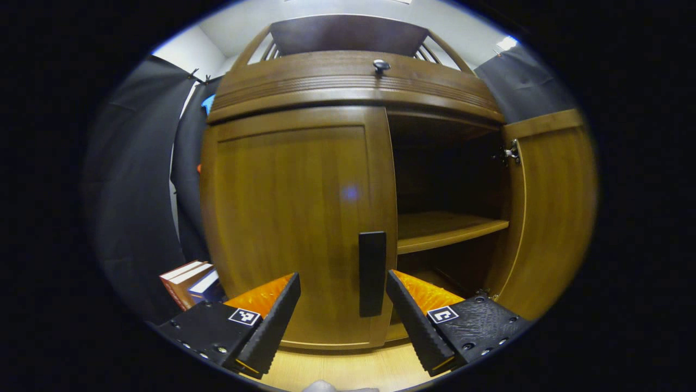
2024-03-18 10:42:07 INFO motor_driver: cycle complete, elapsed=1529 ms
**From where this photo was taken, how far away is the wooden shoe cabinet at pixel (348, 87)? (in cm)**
18.9 cm

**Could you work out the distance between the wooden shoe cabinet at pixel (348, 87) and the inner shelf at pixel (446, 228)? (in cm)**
28.7 cm

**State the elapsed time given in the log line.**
The elapsed time in the log line is 1529 ms.

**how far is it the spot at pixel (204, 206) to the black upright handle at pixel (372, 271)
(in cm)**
24.1 cm

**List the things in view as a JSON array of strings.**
["wooden cabinet", "closed left door", "open right door", "inner shelf", "black vertical handle", "drawer with a dark knob", "door hinge", "gripper fingers", "books", "black curtains"]

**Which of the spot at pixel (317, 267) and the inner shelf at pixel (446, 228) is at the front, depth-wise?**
the spot at pixel (317, 267)

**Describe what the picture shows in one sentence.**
A gripper with two black and orange fingers is in front of a brown wooden cabinet whose right door is open, showing a shelf inside, while the left door is closed.

